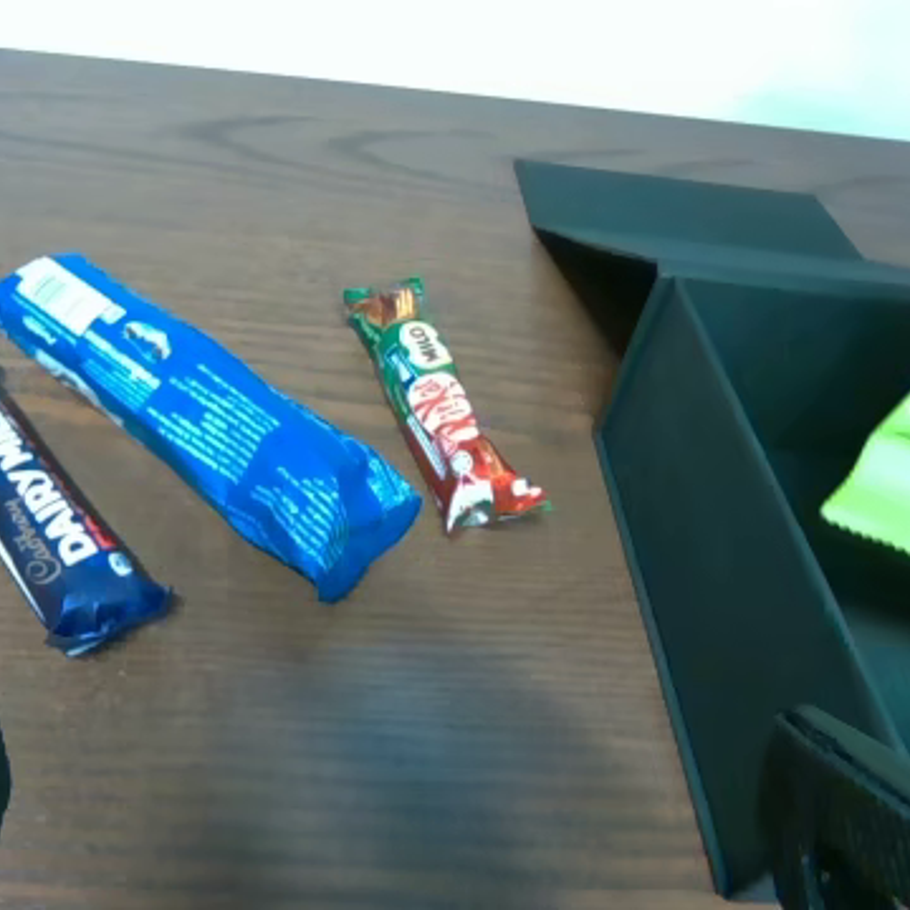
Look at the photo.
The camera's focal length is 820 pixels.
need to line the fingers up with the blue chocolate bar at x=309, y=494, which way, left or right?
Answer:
left
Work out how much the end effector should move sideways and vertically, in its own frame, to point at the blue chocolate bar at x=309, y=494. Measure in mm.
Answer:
20 to the left, 51 down
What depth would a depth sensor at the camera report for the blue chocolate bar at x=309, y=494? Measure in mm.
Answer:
256
